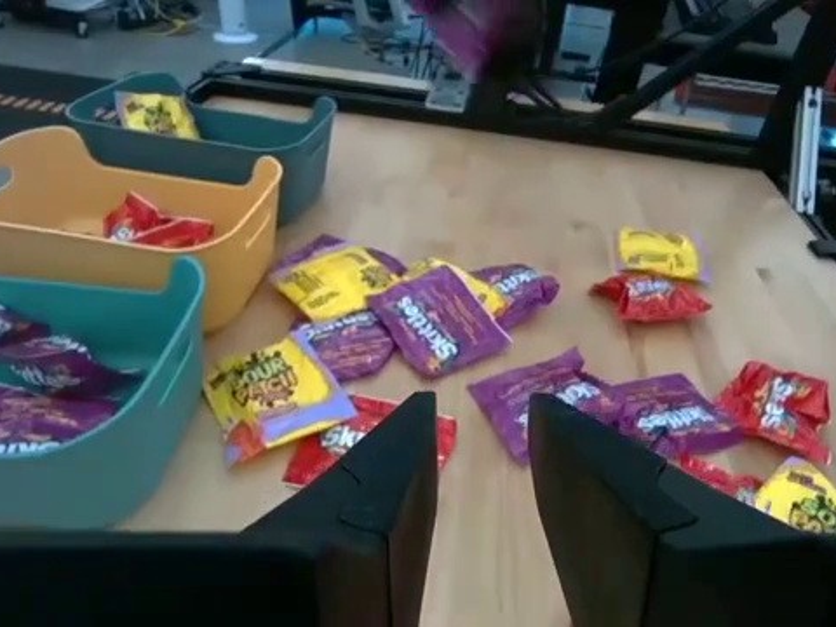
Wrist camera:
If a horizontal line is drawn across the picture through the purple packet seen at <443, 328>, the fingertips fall below it.
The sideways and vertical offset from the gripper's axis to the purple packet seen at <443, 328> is 1.0 centimetres left and 8.6 centimetres down.
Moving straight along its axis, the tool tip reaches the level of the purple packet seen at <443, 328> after 27.6 centimetres.
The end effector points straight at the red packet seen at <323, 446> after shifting 7.7 centimetres left and 11.9 centimetres down.
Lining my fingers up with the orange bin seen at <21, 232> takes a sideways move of 25.4 centimetres left.
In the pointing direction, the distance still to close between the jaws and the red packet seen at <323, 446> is 17.6 centimetres.
